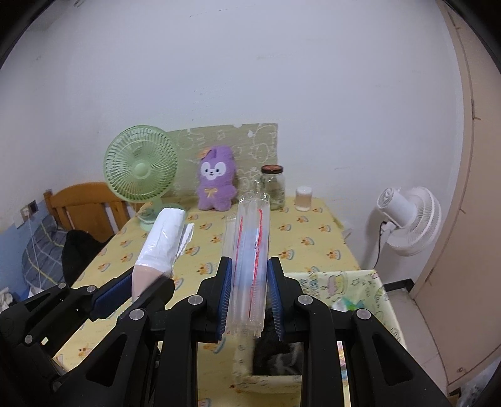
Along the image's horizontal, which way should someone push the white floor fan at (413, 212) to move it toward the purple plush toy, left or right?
left
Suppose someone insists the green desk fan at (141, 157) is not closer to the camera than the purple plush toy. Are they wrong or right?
wrong
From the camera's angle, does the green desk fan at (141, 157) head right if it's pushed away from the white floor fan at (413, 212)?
no
